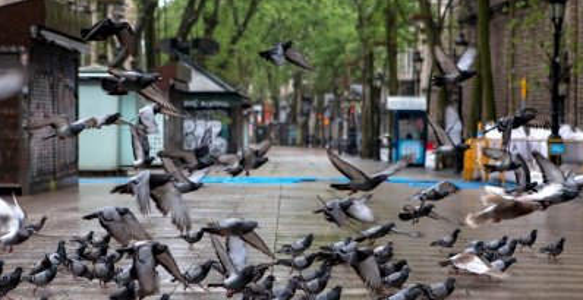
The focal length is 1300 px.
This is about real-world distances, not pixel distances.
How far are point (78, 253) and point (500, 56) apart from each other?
167 feet

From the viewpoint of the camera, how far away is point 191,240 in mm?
10942

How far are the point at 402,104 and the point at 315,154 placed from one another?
21.7 m

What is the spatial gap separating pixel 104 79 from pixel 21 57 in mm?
13969

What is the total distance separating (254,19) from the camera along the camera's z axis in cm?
7529

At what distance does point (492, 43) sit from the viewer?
62328 mm

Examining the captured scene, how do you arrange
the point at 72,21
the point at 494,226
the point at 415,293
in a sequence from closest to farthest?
the point at 415,293
the point at 494,226
the point at 72,21

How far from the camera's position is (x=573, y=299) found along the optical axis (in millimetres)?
11066

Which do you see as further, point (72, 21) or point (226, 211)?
point (72, 21)

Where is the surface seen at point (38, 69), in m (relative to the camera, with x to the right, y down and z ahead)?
(-5.06, -1.61, 25.75)

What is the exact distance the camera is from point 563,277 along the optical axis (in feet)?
41.5

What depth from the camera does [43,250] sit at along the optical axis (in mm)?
14362

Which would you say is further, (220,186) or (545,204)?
(220,186)

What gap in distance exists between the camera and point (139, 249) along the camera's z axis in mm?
9366

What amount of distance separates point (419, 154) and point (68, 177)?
74.2 ft

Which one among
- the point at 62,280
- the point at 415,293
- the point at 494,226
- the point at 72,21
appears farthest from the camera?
the point at 72,21

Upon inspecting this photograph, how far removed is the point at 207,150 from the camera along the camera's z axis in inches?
526

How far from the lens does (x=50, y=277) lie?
417 inches

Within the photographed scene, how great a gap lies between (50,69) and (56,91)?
717mm

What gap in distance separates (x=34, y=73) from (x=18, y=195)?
2.48 metres

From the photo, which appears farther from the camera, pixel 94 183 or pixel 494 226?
pixel 94 183

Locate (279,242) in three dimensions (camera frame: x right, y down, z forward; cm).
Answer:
(-15, 109, 1536)

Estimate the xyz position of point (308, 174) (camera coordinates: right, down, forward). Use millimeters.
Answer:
(495, 734, 38294)
